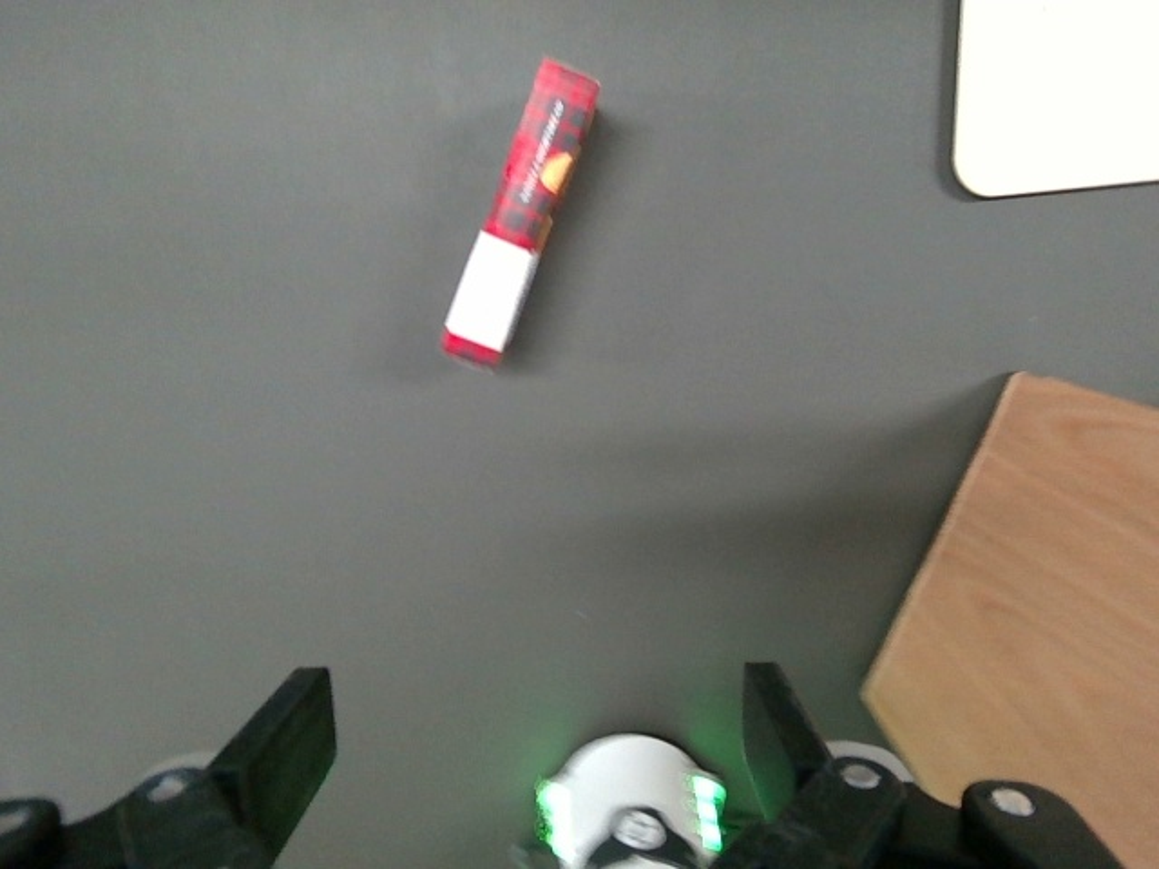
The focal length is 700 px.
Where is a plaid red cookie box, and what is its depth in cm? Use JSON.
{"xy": [562, 104], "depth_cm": 46.9}
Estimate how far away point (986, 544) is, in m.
0.594
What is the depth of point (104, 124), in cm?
55.7
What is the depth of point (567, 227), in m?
0.586
